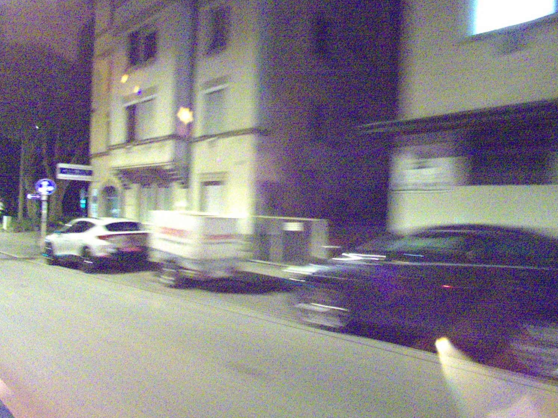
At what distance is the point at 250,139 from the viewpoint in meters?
11.8

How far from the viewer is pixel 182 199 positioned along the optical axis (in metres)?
14.1

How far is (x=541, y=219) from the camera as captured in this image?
672 centimetres

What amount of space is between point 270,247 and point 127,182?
8.49 m

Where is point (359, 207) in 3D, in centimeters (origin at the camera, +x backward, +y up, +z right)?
(-1702, 5, 369)

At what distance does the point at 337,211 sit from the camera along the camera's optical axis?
1559cm

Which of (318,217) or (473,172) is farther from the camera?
(318,217)

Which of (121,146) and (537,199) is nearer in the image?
(537,199)

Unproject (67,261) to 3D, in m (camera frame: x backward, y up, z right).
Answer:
(-10.71, -1.48, -6.12)

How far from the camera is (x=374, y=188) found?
18.0 metres

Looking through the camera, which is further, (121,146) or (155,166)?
(121,146)

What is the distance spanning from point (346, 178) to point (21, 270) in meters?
12.4

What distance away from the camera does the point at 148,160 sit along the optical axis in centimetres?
1417

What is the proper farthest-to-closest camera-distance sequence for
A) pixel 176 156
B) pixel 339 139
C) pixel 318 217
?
pixel 339 139 → pixel 318 217 → pixel 176 156

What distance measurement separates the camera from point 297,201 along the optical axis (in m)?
13.5

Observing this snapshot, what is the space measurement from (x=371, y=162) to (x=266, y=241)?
809cm

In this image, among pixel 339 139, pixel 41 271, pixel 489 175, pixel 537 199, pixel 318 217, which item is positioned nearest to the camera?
pixel 537 199

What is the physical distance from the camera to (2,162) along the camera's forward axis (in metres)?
34.6

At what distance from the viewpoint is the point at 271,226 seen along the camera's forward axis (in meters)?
12.4

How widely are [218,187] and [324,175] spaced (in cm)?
408

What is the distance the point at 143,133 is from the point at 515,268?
1395cm

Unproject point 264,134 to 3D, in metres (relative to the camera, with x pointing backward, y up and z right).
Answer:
(-11.99, 2.34, -0.49)

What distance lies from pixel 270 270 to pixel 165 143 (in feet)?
20.1
